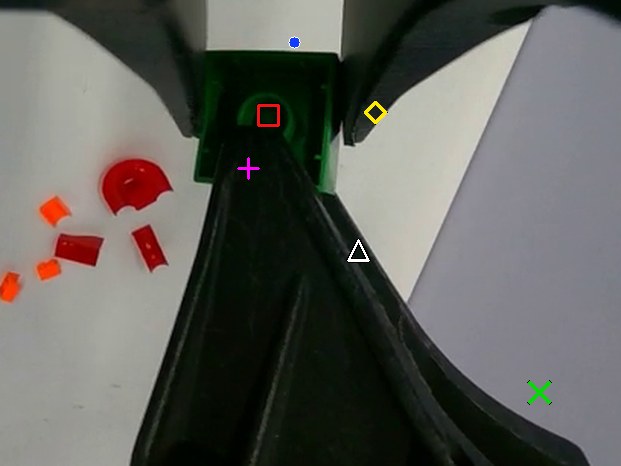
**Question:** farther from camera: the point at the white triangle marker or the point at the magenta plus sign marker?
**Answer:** The point at the white triangle marker is deeper.

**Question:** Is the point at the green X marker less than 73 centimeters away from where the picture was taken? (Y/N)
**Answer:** Y

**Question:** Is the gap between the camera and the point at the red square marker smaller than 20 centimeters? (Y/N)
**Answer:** Y

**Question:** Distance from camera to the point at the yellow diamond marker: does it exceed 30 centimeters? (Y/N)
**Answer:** N

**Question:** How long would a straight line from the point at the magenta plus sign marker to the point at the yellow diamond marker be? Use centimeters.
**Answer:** roughly 2.9 centimeters

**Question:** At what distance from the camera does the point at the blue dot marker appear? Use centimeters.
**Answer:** The point at the blue dot marker sits about 44.7 centimeters away.

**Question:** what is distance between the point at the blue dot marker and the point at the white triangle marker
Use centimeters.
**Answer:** I'd say 32.6 centimeters.

